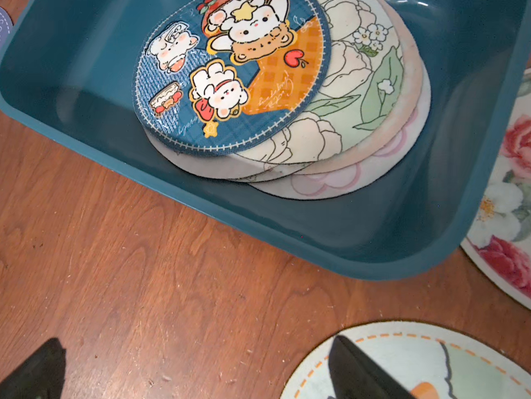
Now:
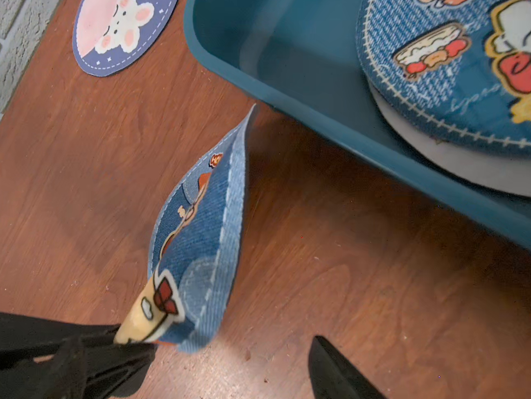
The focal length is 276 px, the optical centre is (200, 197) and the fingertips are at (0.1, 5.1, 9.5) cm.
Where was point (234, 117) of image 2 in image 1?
[60, 153]
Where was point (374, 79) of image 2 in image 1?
[140, 117]
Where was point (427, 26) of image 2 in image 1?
[164, 84]
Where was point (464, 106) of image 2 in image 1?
[184, 130]
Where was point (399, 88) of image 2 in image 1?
[153, 122]
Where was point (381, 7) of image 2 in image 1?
[143, 72]
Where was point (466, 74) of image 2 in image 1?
[182, 111]
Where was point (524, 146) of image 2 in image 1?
[211, 150]
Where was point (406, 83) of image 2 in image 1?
[156, 118]
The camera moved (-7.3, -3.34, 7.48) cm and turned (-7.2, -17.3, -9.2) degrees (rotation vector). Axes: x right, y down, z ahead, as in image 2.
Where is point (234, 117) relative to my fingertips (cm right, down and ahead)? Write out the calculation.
Match in image 1: (60, 153)
Lens distortion: small
Corrected for the turn = (60, 153) rotated by (7.2, 17.3, 9.2) degrees = (161, 108)
Disparity in x = 161 − 234 = -73 px
Pixels from centre = 161 − 200 = -39 px
Depth = (focal length × move right − pixels from centre × move ahead) ÷ disparity = (276 × (-7.3) − (-39) × 7.48) ÷ (-73) = (-2014.8 − (-291.72)) ÷ (-73) = -1723.08 ÷ (-73) = 23.6 cm
Right of the camera ≈ 2.9 cm
Down from the camera ≈ -6.4 cm
From the fingertips = (right, down, depth) − fingertips = (2.9, -6.4, 23.6) − (0.1, 5.1, 9.5) = (2.8, -11.5, 14.1) cm
Would closing now pinch that exact spot? no
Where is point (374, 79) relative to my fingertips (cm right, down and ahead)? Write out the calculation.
Match in image 1: (140, 117)
Lens distortion: small
Corrected for the turn = (140, 117) rotated by (7.2, 17.3, 9.2) degrees = (240, 77)
Disparity in x = 240 − 374 = -134 px
Pixels from centre = 240 − 200 = 40 px
Depth = (focal length × move right − pixels from centre × move ahead) ÷ disparity = (276 × (-7.3) − 40 × 7.48) ÷ (-134) = (-2014.8 − 299.2) ÷ (-134) = -2314 ÷ (-134) = 17.3 cm
Right of the camera ≈ 11.0 cm
Down from the camera ≈ -6.9 cm
From the fingertips = (right, down, depth) − fingertips = (11.0, -6.9, 17.3) − (0.1, 5.1, 9.5) = (10.9, -12.0, 7.8) cm
Would closing now pinch that exact spot? no
